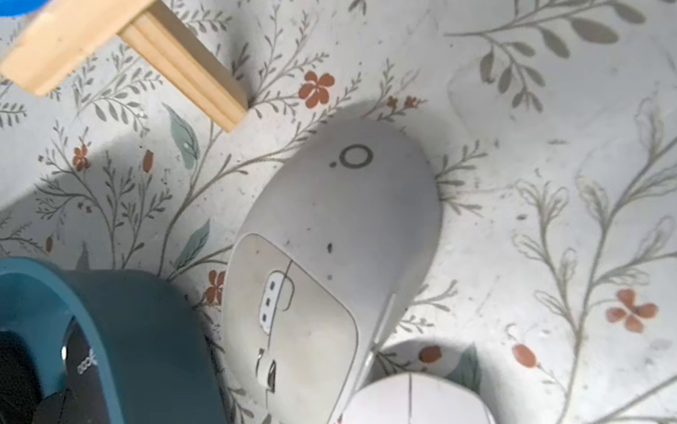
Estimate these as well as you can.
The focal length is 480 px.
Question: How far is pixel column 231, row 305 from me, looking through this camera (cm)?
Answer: 17.1

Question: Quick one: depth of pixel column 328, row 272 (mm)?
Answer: 147

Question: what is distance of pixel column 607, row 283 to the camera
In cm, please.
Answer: 15.1

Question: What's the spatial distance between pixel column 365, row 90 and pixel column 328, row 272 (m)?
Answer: 0.071

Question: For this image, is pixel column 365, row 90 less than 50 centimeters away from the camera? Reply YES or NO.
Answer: YES

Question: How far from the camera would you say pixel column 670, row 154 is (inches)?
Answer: 5.7

